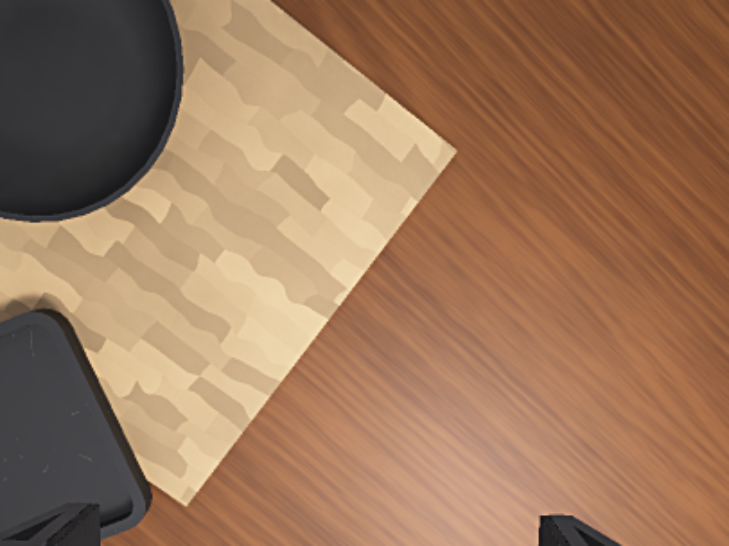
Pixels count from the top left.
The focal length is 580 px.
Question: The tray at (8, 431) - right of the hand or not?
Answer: No

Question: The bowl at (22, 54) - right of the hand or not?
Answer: No

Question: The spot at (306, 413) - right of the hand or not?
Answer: No

